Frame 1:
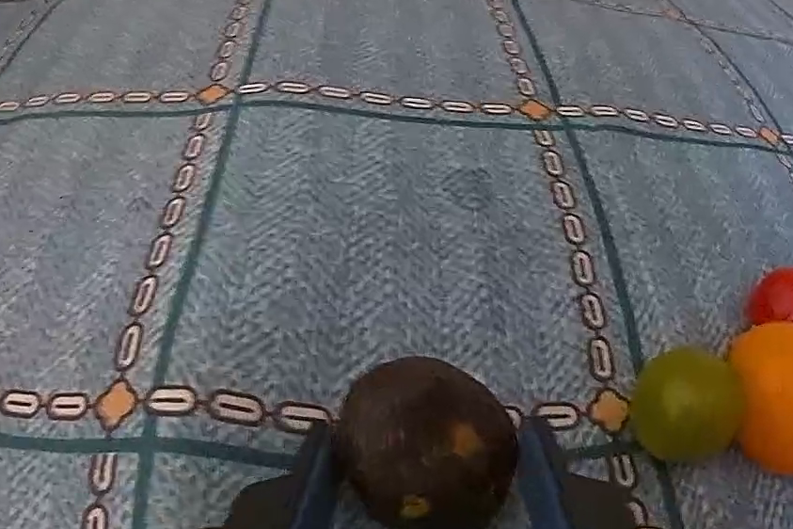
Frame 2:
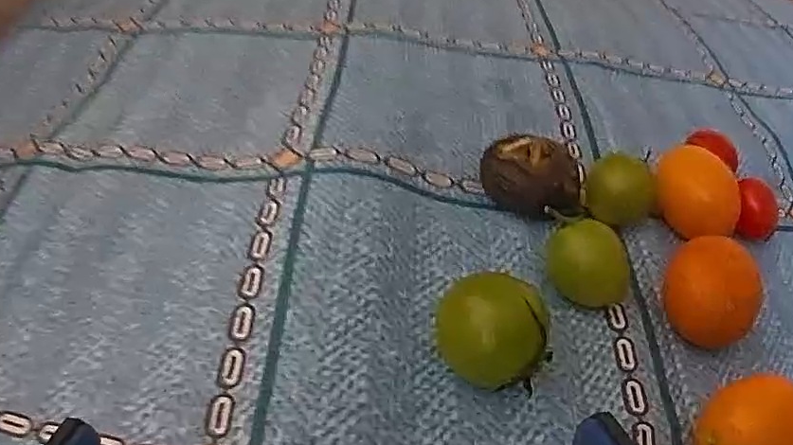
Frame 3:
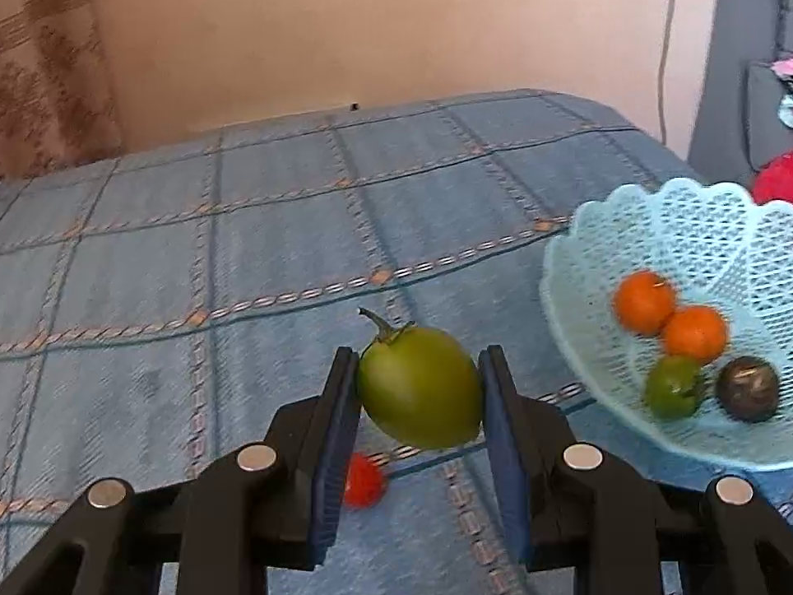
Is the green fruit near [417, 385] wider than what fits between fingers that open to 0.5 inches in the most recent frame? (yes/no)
yes

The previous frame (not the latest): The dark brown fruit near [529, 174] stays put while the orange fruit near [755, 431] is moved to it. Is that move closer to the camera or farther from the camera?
farther

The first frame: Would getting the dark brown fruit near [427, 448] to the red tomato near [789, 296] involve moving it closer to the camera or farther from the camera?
farther

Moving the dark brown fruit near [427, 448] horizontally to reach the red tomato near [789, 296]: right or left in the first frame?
right

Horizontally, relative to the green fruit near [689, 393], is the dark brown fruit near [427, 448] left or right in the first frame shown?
left

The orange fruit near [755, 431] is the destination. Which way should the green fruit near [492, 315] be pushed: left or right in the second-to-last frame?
right

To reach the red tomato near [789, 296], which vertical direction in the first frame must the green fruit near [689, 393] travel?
up

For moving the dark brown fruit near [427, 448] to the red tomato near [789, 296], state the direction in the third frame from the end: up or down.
up

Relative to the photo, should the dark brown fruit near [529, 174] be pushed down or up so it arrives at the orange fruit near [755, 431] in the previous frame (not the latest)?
down

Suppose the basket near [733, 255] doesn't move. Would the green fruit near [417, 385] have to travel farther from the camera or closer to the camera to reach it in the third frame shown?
farther

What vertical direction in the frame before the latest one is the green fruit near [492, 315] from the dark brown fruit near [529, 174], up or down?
down

